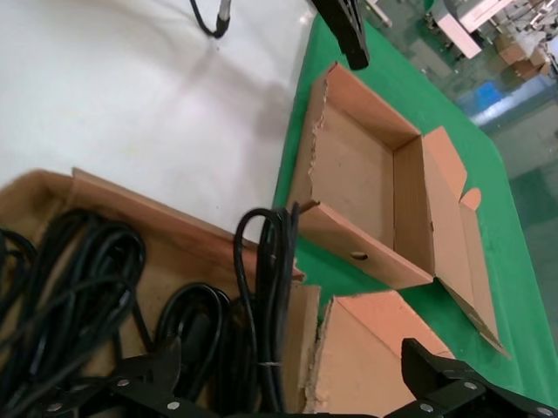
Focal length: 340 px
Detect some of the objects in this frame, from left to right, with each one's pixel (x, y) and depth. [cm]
1. black cable bundle: [78, 289]; 19.9 cm
2. open cardboard box: [182, 249]; 27.8 cm
3. black cable bundle: [195, 313]; 24.9 cm
4. open cardboard box: [357, 366]; 29.7 cm
5. open cardboard box: [384, 197]; 48.1 cm
6. open cardboard box: [538, 64]; 514.7 cm

